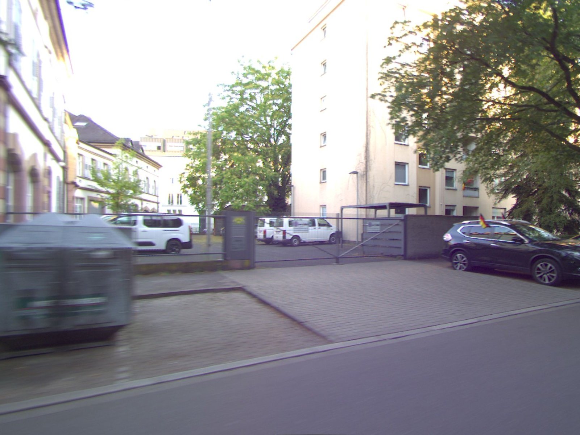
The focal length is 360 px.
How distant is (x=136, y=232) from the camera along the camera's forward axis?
1548 cm

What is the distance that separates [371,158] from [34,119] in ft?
58.9

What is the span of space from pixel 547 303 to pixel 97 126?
146ft

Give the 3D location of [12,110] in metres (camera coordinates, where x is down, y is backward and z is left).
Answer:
(-2.85, -10.48, 7.63)

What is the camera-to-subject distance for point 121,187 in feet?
105

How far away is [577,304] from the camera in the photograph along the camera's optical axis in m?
6.70

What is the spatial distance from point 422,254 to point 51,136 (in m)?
17.5

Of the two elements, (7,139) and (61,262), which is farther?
(7,139)

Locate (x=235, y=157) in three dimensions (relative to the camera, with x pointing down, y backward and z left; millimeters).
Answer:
(-5199, -32643, 4856)

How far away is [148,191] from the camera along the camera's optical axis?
48465 millimetres

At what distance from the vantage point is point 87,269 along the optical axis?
455 centimetres

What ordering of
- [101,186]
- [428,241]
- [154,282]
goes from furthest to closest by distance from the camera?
[101,186]
[428,241]
[154,282]

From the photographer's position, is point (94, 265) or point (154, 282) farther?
point (154, 282)

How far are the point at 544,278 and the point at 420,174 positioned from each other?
18022mm

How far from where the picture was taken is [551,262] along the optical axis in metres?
9.00

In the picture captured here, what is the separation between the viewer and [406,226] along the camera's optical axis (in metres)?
14.2

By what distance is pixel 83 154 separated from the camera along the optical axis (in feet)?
108

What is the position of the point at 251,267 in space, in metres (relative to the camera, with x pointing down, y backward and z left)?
(1.46, -10.99, 1.17)

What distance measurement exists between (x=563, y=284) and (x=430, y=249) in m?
6.06

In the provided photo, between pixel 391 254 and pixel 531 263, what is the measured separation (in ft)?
19.0

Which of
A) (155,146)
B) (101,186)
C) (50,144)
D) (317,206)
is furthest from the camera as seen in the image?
(155,146)

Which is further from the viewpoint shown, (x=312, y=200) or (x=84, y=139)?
(x=84, y=139)

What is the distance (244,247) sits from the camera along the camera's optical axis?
1116 centimetres
